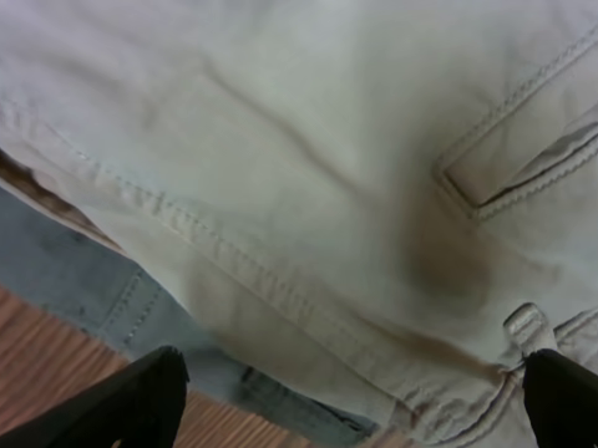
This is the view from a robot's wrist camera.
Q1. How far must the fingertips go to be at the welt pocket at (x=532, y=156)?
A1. about 7.0 cm

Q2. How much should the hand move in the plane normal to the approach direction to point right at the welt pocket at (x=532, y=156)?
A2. 4.6 cm to the right, then 4.4 cm up

